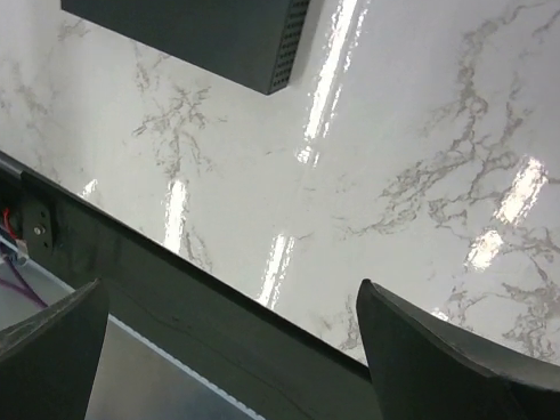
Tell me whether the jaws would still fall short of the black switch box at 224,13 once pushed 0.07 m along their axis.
yep
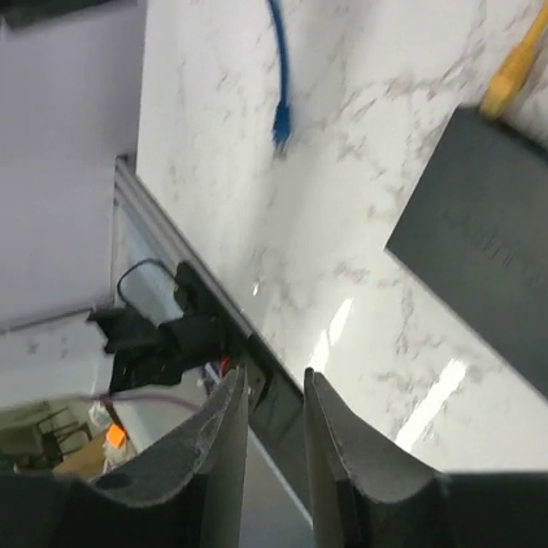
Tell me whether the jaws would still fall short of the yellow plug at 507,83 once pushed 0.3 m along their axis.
nope
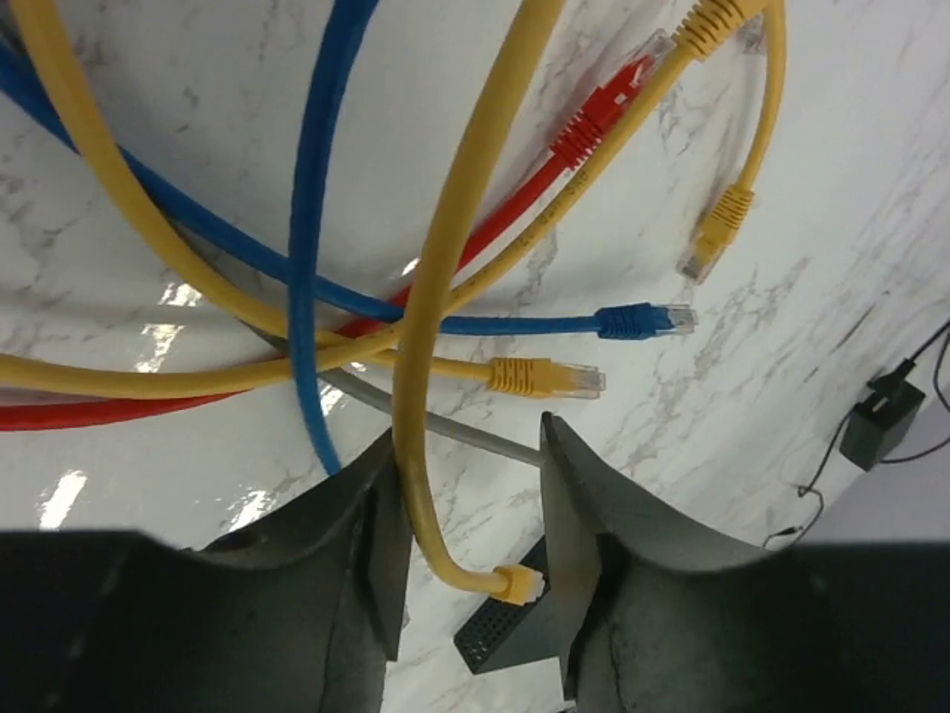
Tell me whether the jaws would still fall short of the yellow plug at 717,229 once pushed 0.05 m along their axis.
yep
